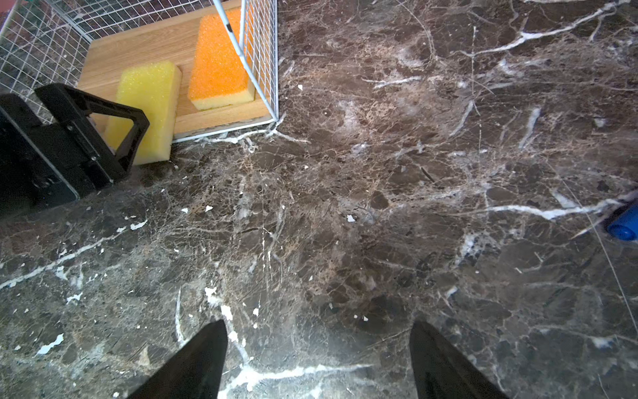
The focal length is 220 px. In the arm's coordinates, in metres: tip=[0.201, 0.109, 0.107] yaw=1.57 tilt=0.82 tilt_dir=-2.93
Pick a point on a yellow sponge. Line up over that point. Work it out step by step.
Yellow sponge: pixel (149, 83)
Spot straight below the gripper: (339, 311)
Gap right in the image: about -0.207 m
Gap up in the image: about 0.229 m
Image right, in the arm's axes = (cos(yaw), sin(yaw)) = (cos(1.57), sin(1.57)) = (0.001, 1.000)
Image up, in the arm's axes = (-sin(yaw), cos(yaw)) = (-1.000, 0.001)
Move = gap right * image right + gap up * image up = -0.207 * (0.001, 1.000) + 0.229 * (-1.000, 0.001) = (-0.229, -0.207) m
New position = tip + move = (0.201, 0.109) + (-0.229, -0.207) = (-0.028, -0.098) m
Length of the move = sqrt((-0.229)^2 + (-0.207)^2) = 0.309 m
Lined up already (within 0.02 m)? 0.309 >= 0.02, so no
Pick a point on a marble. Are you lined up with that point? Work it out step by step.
Marble: pixel (430, 183)
Spot straight below the gripper: (339, 311)
Gap right in the image: about 0.087 m
Gap up in the image: about 0.100 m
Image right, in the arm's axes = (cos(yaw), sin(yaw)) = (cos(1.57), sin(1.57)) = (0.001, 1.000)
Image up, in the arm's axes = (-sin(yaw), cos(yaw)) = (-1.000, 0.001)
Move = gap right * image right + gap up * image up = 0.087 * (0.001, 1.000) + 0.100 * (-1.000, 0.001) = (-0.100, 0.087) m
New position = tip + move = (0.201, 0.109) + (-0.100, 0.087) = (0.101, 0.196) m
Length of the move = sqrt((-0.100)^2 + 0.087^2) = 0.133 m
Lined up (within 0.02 m)? 0.133 >= 0.02, so no
